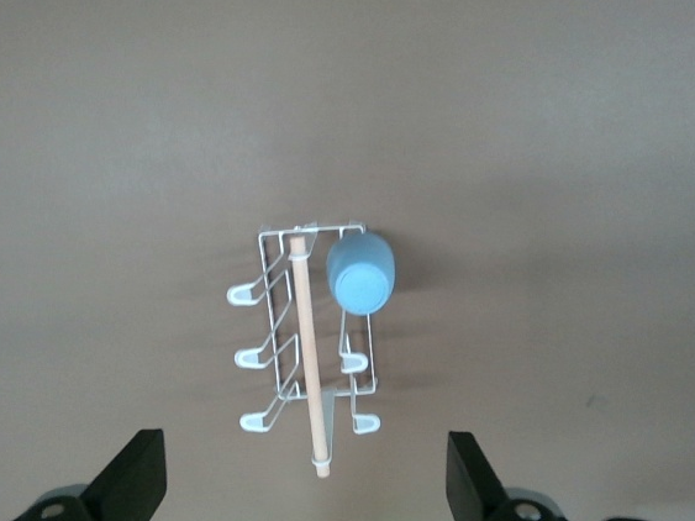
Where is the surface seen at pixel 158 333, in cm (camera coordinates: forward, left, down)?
(64.0, 25.7, 10.0)

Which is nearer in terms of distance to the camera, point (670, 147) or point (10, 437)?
point (670, 147)

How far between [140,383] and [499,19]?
654 mm

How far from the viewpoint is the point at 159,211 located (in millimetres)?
609

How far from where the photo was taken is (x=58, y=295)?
24.79 inches

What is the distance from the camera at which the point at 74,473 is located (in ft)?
2.234

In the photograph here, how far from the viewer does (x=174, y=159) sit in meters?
0.597

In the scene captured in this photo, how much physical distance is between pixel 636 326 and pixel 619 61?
0.334 m

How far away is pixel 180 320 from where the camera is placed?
63.6 centimetres

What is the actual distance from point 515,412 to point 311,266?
13.74 inches

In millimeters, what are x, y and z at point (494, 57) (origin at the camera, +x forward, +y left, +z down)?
(574, -173, -239)

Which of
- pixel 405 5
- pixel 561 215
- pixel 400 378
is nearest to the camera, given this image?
pixel 405 5

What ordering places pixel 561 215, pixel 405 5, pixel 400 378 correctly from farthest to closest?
pixel 400 378 → pixel 561 215 → pixel 405 5

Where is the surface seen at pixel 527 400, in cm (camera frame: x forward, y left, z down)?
(65.7, -24.9, 19.4)

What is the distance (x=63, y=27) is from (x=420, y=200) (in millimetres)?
476

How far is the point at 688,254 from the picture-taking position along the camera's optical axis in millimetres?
618

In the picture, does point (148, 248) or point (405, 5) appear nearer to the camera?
point (405, 5)

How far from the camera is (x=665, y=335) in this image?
2.096 feet

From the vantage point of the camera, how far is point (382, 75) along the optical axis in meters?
0.578

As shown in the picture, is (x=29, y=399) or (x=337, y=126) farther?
(x=29, y=399)

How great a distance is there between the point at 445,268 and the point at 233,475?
0.426m

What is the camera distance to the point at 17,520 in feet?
0.329

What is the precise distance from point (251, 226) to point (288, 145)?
112 mm
